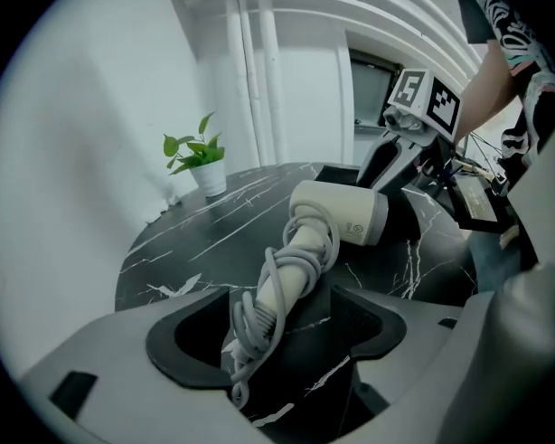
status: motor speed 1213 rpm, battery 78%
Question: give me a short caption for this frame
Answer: Gripper reaching toward a cord-wrapped appliance

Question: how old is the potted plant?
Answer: Can't tell from a photo

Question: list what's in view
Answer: A cream hair dryer wrapped in its grey cord, a dark marbled table, a potted plant, white pipes, a second gripper with a marker cube, and part of a person.

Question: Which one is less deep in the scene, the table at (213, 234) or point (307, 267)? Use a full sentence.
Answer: Out of the table at (213, 234) and point (307, 267), closest to the camera is point (307, 267).

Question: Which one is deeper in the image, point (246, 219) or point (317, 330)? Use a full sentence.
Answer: Between point (317, 330) and point (246, 219), the greater distance from the camera belongs to point (246, 219).

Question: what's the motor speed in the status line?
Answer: 1213 rpm

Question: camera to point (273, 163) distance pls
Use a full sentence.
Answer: Along the camera's viewing axis, point (273, 163) is 845 mm out.

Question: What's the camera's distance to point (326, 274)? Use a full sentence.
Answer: In camera coordinates, point (326, 274) has a depth of 142 mm.

